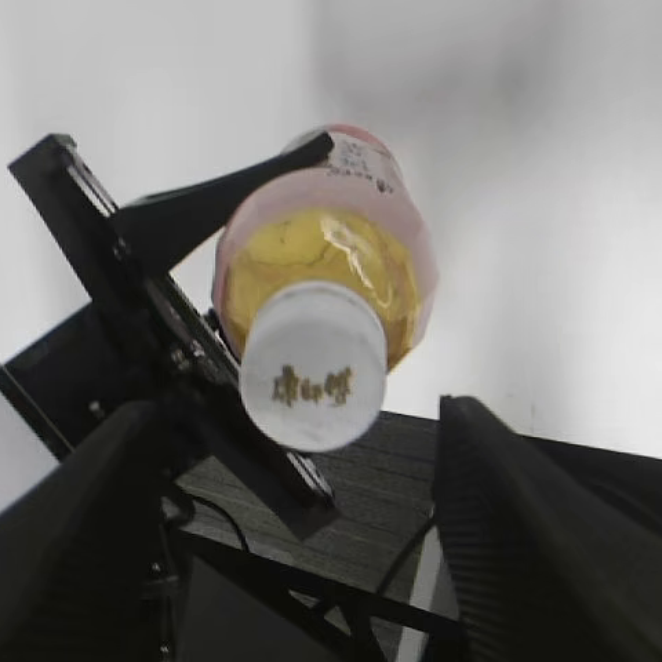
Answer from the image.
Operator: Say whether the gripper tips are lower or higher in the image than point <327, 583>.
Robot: The gripper tips are higher in the image.
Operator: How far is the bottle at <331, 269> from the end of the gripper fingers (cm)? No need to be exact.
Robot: Estimated at 4 cm.
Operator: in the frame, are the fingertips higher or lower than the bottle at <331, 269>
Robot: The fingertips are lower in the frame.
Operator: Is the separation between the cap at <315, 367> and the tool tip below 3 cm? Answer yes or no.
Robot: yes
